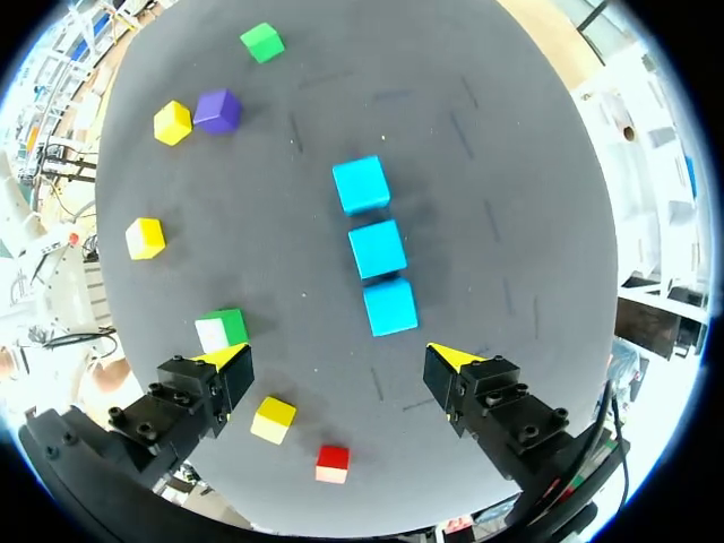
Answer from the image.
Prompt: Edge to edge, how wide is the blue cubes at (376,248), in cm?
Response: 3.0 centimetres.

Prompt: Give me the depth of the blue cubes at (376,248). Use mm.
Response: 145 millimetres.

